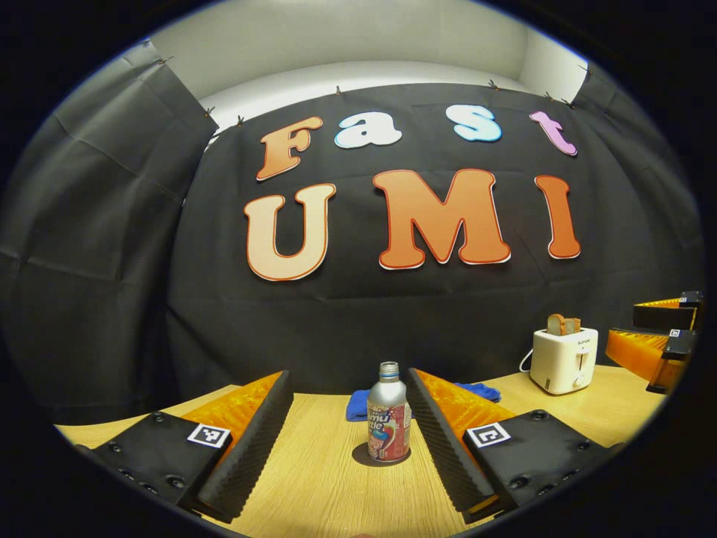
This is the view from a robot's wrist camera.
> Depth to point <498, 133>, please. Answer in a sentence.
It's roughly 628 mm from the lens.
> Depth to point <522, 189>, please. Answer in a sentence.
It's roughly 593 mm from the lens.
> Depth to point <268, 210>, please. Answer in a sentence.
It's roughly 697 mm from the lens.
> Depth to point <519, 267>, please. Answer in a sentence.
It's roughly 567 mm from the lens.
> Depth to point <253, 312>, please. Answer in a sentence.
It's roughly 634 mm from the lens.
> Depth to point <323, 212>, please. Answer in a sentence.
It's roughly 661 mm from the lens.
